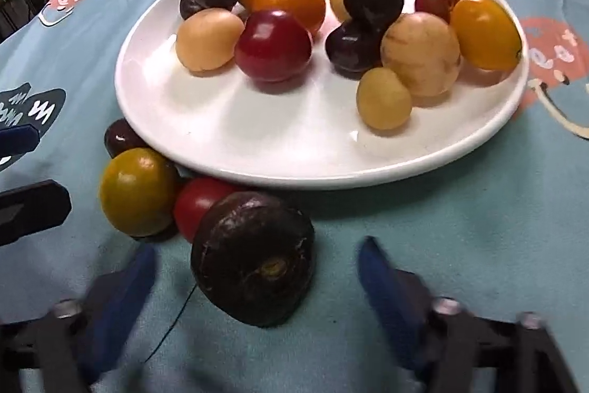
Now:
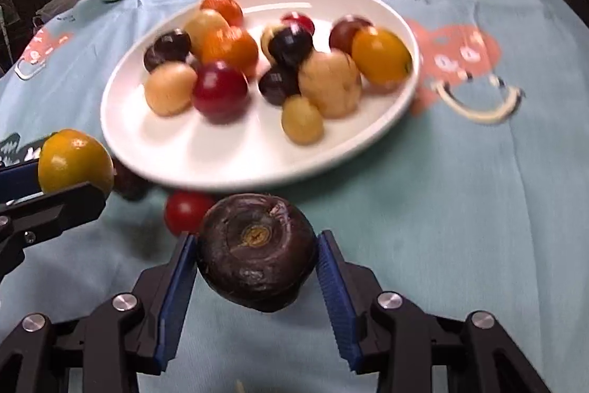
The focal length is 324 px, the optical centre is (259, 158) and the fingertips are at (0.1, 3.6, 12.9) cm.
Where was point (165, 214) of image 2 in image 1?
[176, 209]
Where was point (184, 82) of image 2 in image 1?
[227, 33]
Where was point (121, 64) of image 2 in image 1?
[152, 8]
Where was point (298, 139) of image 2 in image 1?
[377, 125]
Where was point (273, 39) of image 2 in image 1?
out of view
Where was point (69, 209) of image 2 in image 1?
[26, 212]
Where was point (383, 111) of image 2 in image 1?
[489, 106]
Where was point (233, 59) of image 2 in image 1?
[293, 10]
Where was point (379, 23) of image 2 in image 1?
out of view
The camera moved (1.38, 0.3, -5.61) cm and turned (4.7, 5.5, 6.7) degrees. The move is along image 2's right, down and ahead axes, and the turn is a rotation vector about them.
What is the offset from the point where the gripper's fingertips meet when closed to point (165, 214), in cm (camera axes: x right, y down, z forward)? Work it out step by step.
Match in image 1: (176, 209)
Lens distortion: small
Corrected for the turn = (176, 209) rotated by (-4.7, -5.5, -6.7) degrees = (149, 250)
Disparity in y = 250 - 214 = 36 px
Pixels from centre = 250 - 158 = 92 px
Depth = (focal length * move down - pixels from centre * move ahead) / disparity = (324 * 0.3 - 92 * (-5.61)) / 36 = (97.2 - (-516.12)) / 36 = 613.32 / 36 = 17.0 cm
Right of the camera ~ -5.1 cm
Down from the camera ~ 3.1 cm
From the fingertips = (right, down, depth) - fingertips = (-5.1, 3.1, 17.0) - (0.1, 3.6, 12.9) = (-5.2, -0.5, 4.1) cm
Between the fingers? no
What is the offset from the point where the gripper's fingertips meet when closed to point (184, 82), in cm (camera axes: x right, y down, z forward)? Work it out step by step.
Match in image 1: (227, 33)
Lens distortion: too large to triangulate
Depth by eye ~ 24.0 cm
Right of the camera ~ -5.8 cm
Down from the camera ~ -5.8 cm
From the fingertips = (right, down, depth) - fingertips = (-5.8, -5.8, 24.0) - (0.1, 3.6, 12.9) = (-5.9, -9.4, 11.1) cm
Between the fingers? no
